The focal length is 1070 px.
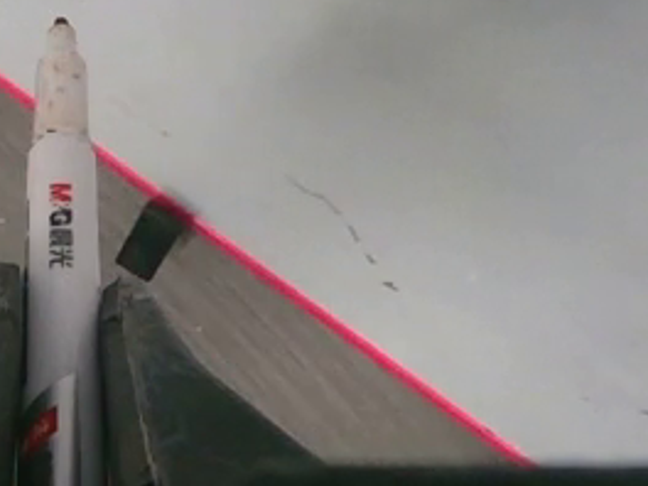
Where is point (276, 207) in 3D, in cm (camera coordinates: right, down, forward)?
(-1.4, -1.0, 29.1)

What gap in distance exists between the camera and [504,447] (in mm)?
363

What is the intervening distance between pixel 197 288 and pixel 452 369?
3.48 inches

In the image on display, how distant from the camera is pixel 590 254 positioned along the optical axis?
9.66 inches

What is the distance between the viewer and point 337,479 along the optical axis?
0.036 metres

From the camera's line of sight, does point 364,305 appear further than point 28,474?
Yes

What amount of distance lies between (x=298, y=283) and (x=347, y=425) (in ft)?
0.221

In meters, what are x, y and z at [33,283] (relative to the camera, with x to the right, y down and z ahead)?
(-0.037, 0.005, 0.132)

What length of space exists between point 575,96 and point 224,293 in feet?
0.557

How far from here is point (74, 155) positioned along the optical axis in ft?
0.479

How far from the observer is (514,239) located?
0.253 m

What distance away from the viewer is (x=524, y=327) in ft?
0.916

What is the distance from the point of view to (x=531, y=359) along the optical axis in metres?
0.289

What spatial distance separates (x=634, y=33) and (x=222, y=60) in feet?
0.312

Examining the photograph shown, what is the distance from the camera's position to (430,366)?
31.8cm

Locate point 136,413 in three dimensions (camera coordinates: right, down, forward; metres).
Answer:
(-0.017, 0.015, 0.094)

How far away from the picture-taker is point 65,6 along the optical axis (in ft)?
0.862

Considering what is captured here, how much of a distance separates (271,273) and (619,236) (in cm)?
11.7

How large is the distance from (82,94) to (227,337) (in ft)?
0.679
